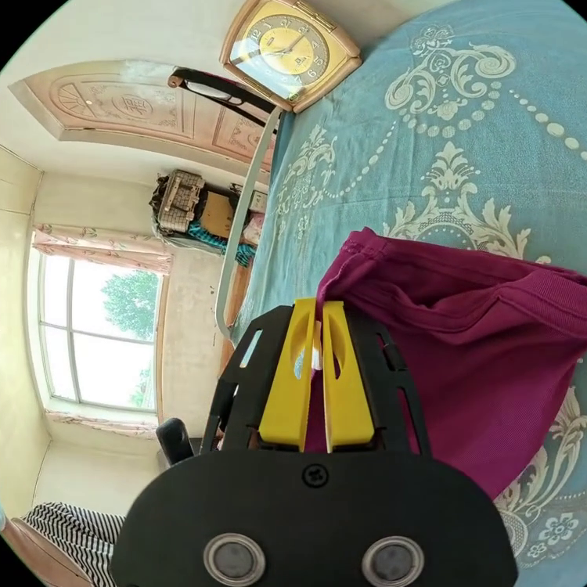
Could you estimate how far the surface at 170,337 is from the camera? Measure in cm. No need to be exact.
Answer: Roughly 281 centimeters from the viewpoint.
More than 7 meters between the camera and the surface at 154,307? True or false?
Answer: False
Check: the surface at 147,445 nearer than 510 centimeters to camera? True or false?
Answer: True
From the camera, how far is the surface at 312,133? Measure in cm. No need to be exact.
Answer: Roughly 55 centimeters.
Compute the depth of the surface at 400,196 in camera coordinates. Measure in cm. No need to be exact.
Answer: It's about 26 centimeters away.
